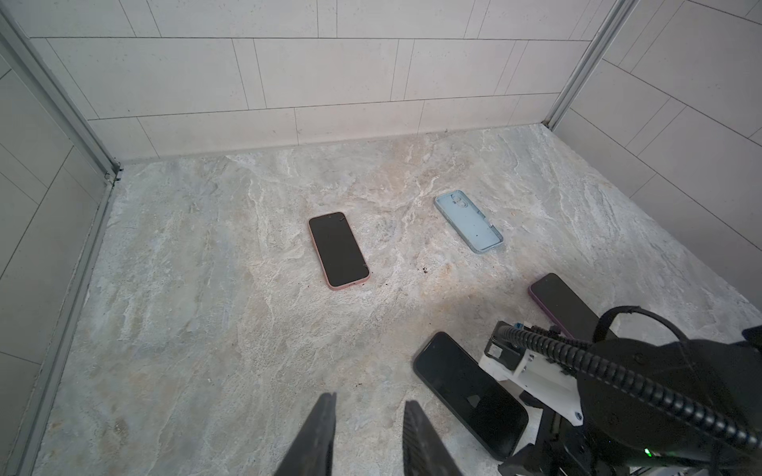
If this photo were mirrored horizontally, would the black phone located at x=469, y=389 appear to the left or right of the pink-edged phone located at x=338, y=250?
=> Left.
Would shifting the gripper to the right, as the camera sees it, shrink its sideways misalignment with the pink-edged phone located at x=338, y=250?
=> No.
